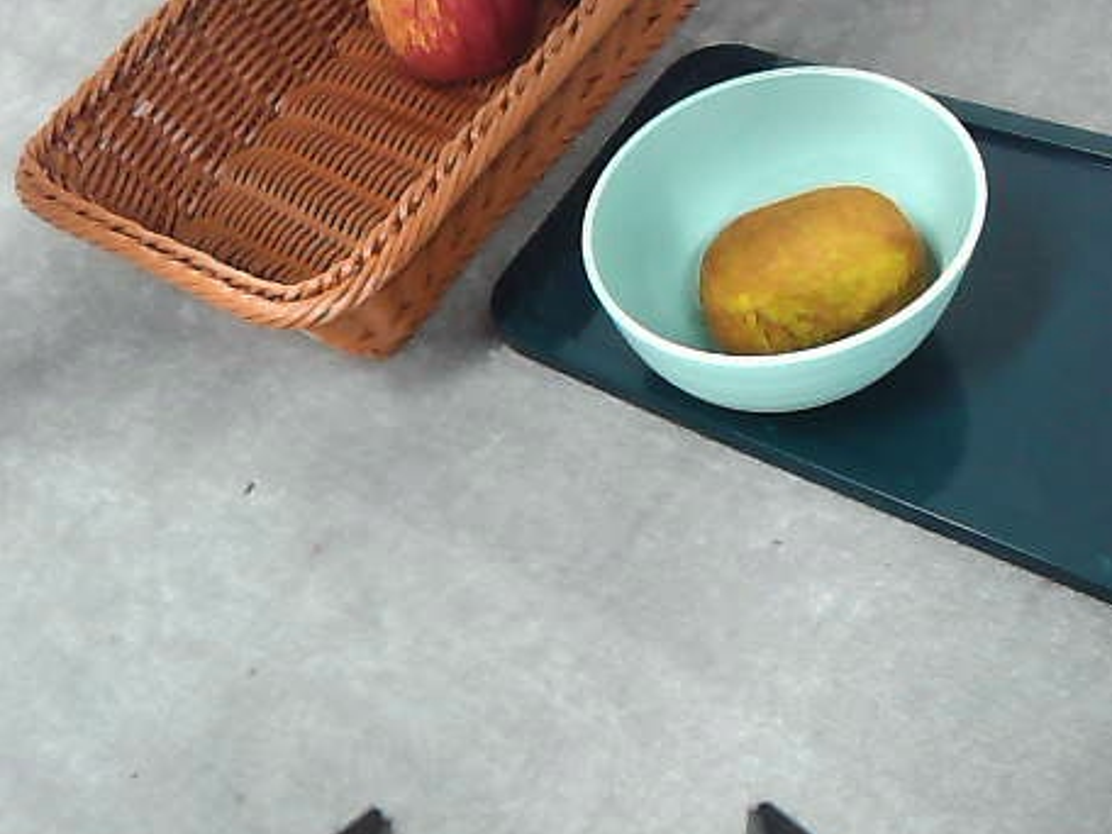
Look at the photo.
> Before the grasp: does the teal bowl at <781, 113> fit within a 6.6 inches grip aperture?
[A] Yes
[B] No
[A] Yes
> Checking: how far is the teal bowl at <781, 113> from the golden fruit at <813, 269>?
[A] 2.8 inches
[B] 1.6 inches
[A] 2.8 inches
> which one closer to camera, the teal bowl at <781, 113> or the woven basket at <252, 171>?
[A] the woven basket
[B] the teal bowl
[B] the teal bowl
